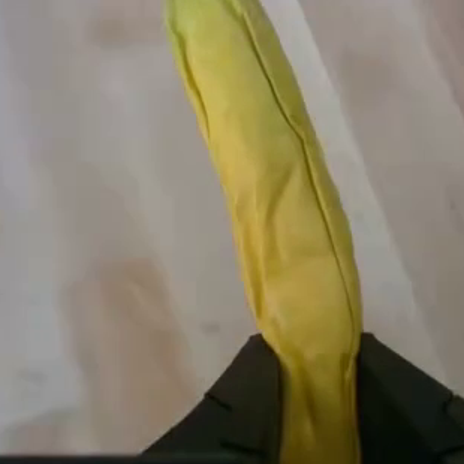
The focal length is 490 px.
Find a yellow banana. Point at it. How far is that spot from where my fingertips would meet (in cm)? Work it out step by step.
Where the fingertips would meet: at (317, 352), depth ≈ 11.0 cm
Yellow banana: at (276, 219), depth ≈ 10.0 cm
Ahead = object depth - fingertip depth = 10.0 - 11.0 = -1.0 cm
Right of the fingertips ≈ -0.9 cm
Down from the fingertips ≈ -2.9 cm
Total distance = √(ahead² + right² + down²) = √((-1.0)² + (-0.9)² + (-2.9)²) = 3.2 cm
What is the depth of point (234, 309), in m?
0.189
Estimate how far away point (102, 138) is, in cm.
20.3
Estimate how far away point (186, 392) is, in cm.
18.6
